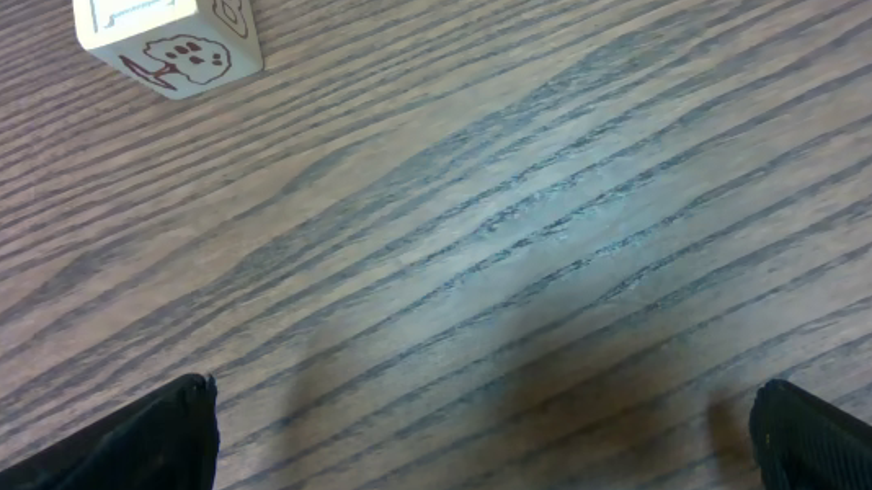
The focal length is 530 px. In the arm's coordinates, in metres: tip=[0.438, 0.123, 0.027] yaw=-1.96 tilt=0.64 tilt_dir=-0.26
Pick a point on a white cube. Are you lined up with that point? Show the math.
White cube: at (162, 4)
Where the gripper would land, going straight down: (511, 383)
Gap right in the picture: about -0.082 m
Gap up in the picture: about 0.089 m
Picture right, in the arm's axes = (cos(yaw), sin(yaw)) = (cos(-1.96), sin(-1.96)) = (-0.379, -0.925)
Picture up, in the arm's axes = (-sin(yaw), cos(yaw)) = (0.925, -0.379)
Move = gap right * picture right + gap up * picture up = -0.082 * (-0.379, -0.925) + 0.089 * (0.925, -0.379) = (0.113, 0.042) m
Target = tip + move = (0.438, 0.123) + (0.113, 0.042) = (0.551, 0.165) m
Length of the move = sqrt(0.113^2 + 0.042^2) = 0.121 m
Lined up (within 0.02 m)? 0.121 >= 0.02, so no
